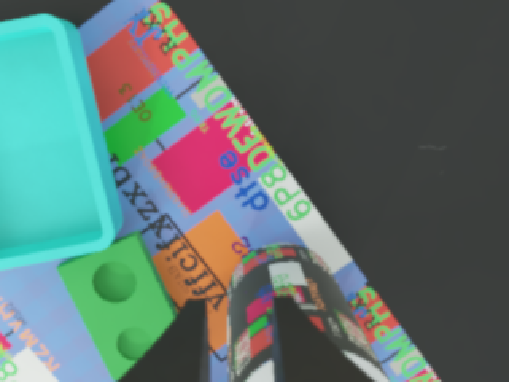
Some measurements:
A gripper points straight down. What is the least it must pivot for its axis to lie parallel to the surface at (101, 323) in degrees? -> 90
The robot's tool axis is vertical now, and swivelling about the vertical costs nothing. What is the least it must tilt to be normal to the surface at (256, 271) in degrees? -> 90
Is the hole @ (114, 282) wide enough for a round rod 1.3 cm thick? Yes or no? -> Yes
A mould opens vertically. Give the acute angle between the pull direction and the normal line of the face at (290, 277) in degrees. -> 90
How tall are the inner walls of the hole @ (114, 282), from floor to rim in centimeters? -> 0.6
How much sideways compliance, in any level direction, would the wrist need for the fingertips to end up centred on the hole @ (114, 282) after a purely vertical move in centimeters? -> 7.2
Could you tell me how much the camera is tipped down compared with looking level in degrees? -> 80
